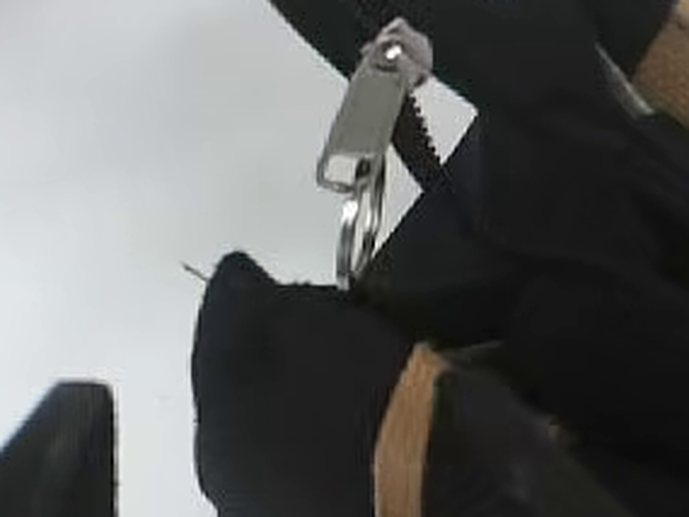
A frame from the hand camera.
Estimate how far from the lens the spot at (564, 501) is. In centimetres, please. 9.4
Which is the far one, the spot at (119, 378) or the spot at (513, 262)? spot at (119, 378)
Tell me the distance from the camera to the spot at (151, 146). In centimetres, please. 40.7
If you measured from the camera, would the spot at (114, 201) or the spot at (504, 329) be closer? spot at (504, 329)
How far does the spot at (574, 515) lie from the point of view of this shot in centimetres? 9.2
